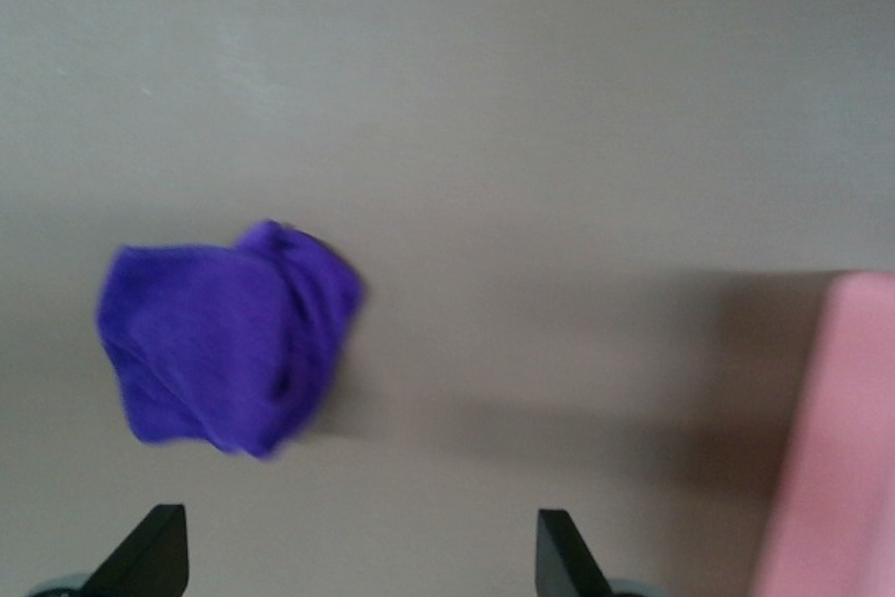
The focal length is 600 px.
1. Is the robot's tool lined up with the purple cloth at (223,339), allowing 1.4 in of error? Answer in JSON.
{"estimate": false}
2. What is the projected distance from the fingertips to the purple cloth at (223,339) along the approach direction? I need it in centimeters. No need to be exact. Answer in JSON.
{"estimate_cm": 16}
